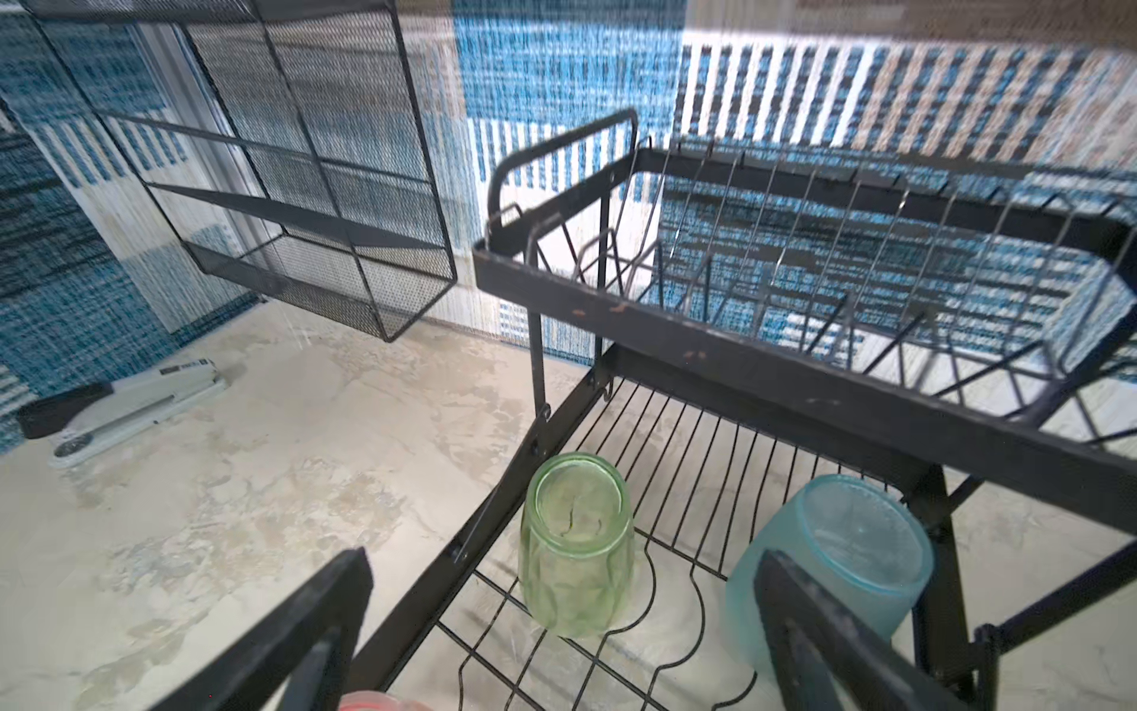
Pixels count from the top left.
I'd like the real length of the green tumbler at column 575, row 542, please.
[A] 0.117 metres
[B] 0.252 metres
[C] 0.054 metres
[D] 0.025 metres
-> A
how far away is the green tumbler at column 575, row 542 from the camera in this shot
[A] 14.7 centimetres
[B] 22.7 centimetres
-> B
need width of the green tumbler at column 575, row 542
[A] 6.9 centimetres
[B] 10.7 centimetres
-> A
